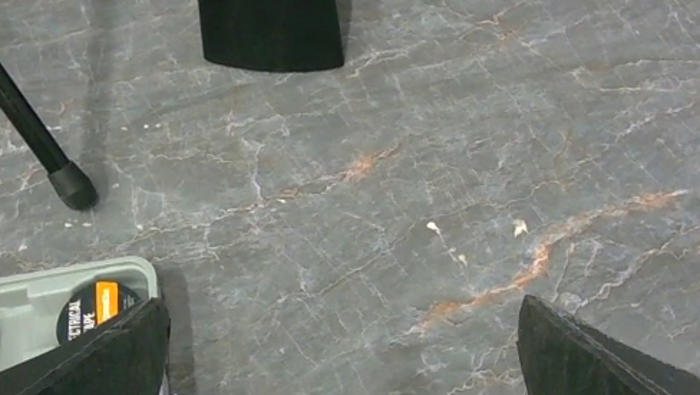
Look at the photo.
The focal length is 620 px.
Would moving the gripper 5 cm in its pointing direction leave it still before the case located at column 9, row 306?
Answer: yep
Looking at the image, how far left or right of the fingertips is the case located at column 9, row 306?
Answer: left: 16.7 cm
